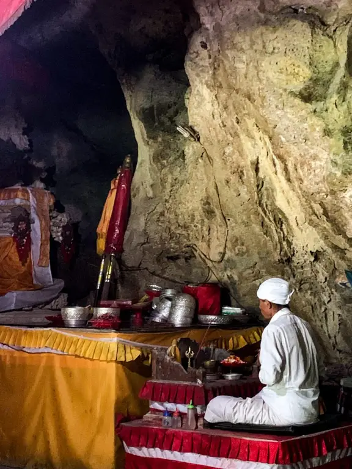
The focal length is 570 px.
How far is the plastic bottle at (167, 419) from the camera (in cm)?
432.8
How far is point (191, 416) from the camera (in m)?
4.20
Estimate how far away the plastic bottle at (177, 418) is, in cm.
427.3
